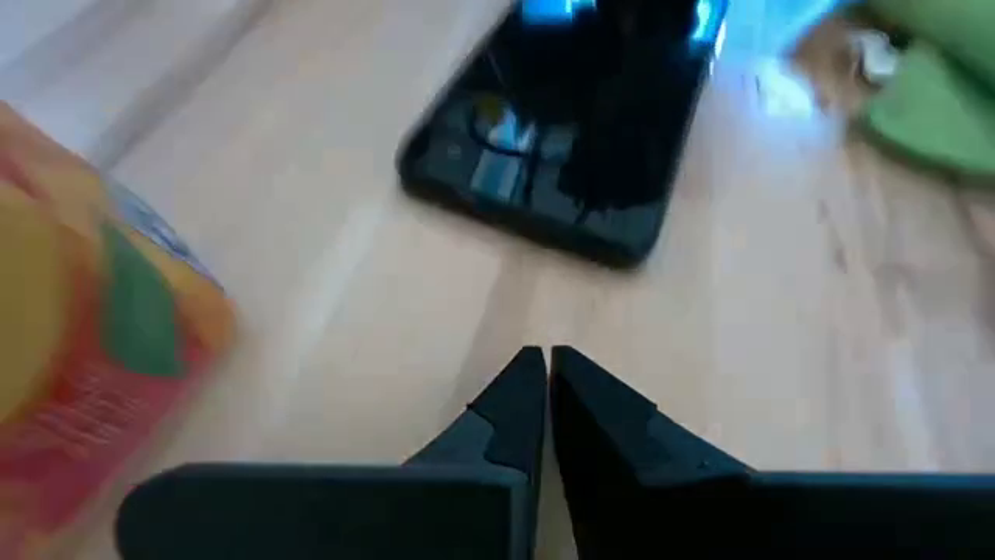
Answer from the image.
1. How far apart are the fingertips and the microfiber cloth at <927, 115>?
6.6in
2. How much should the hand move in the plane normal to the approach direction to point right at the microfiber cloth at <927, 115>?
right by 5.4in, up by 2.0in
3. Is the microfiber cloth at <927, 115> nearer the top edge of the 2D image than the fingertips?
yes
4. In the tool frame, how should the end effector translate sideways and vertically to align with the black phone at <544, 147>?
right by 0.1in, up by 1.7in
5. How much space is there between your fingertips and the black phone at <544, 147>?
2.6in
